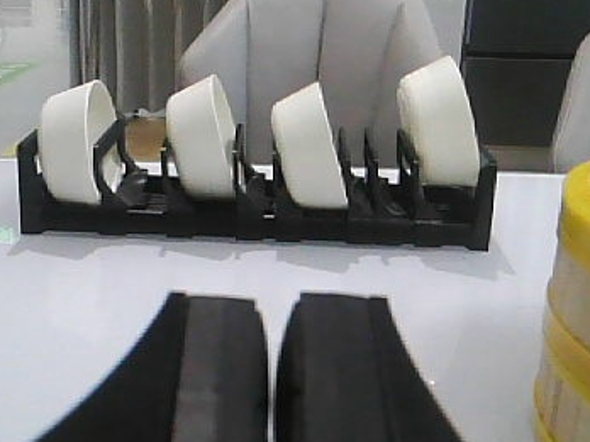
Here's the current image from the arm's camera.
deeper of pixel 248,439 and pixel 387,22 = pixel 387,22
nearest to cam (pixel 517,363|pixel 341,276) = pixel 517,363
d(pixel 475,219, pixel 341,276) = 13 cm
estimated 3D distance, pixel 387,22 to pixel 517,363 = 105 cm
distance camera to pixel 311,36 = 155 cm
true distance pixel 141,325 to pixel 311,36 = 107 cm
farther from lens, pixel 475,219 or pixel 141,325 = pixel 475,219
